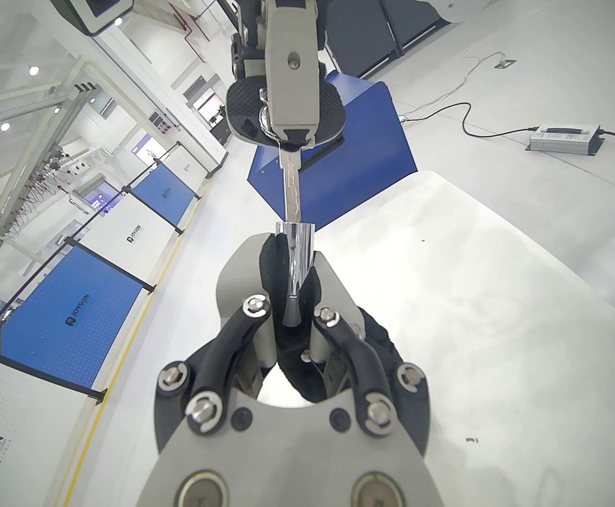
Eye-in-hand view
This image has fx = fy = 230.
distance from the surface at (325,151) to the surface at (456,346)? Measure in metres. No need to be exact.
Close to 0.49m.

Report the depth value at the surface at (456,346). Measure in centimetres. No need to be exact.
Maybe 30cm.

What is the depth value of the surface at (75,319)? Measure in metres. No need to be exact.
It's 2.32m away.

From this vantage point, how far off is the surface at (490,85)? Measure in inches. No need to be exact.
63in.

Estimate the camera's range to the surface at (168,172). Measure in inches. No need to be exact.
192in from the camera.

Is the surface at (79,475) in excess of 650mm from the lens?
yes

